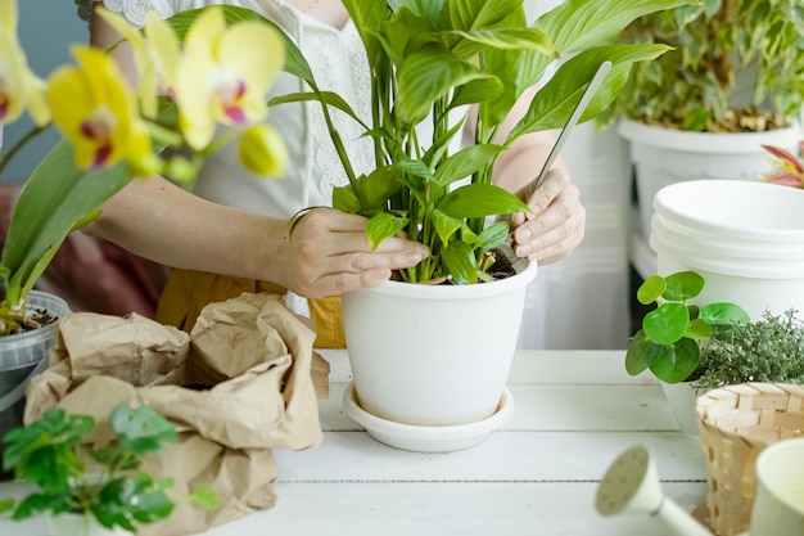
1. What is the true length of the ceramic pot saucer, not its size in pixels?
0.15 meters
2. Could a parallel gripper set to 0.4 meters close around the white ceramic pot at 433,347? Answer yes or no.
yes
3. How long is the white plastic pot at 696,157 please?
0.27 meters
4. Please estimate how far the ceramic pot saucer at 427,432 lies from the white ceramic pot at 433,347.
0.09 meters
